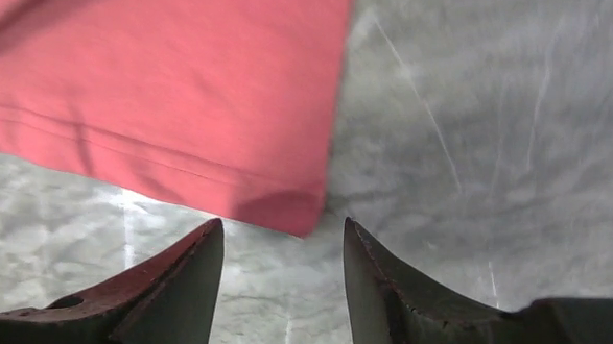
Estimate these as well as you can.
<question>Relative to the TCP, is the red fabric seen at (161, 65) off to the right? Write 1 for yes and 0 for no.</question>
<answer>0</answer>
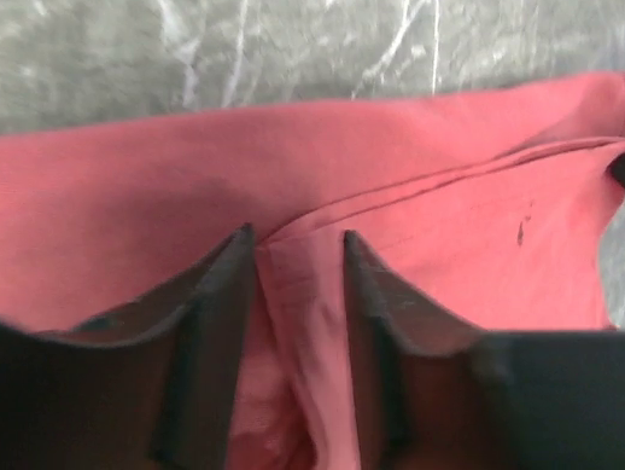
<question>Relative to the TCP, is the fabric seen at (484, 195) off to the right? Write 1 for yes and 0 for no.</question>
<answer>1</answer>
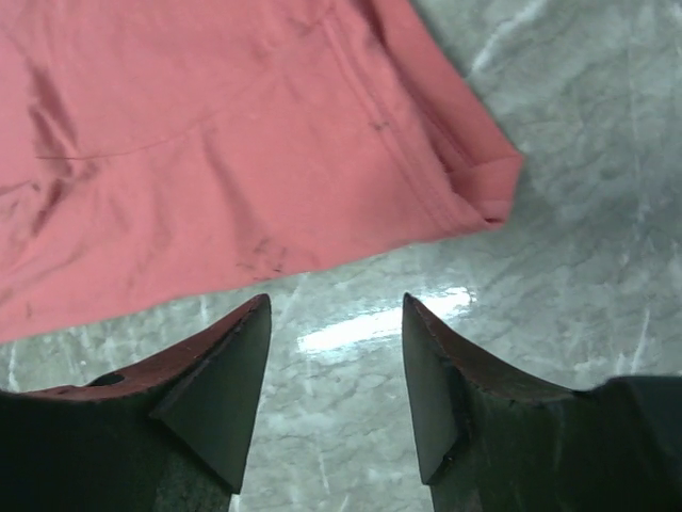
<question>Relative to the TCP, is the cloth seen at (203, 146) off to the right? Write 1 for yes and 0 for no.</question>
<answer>0</answer>
